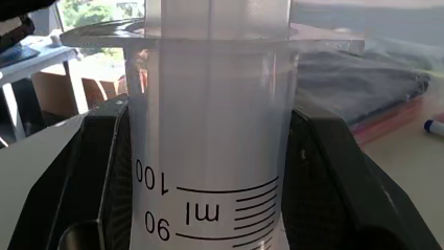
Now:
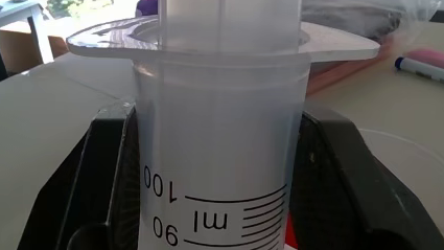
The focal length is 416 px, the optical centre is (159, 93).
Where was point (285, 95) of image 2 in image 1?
moved
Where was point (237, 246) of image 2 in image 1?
moved
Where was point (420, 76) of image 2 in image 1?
out of view
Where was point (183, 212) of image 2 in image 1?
moved
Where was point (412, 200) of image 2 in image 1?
on the gripper
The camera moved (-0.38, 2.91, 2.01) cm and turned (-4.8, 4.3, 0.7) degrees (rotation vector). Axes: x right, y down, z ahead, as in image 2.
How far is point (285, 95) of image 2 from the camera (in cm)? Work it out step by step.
Match in image 1: it moved, so can't triangulate
Depth by eye: about 7.6 cm
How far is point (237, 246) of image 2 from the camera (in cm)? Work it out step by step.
Match in image 1: it moved, so can't triangulate
Depth by eye: about 8.2 cm
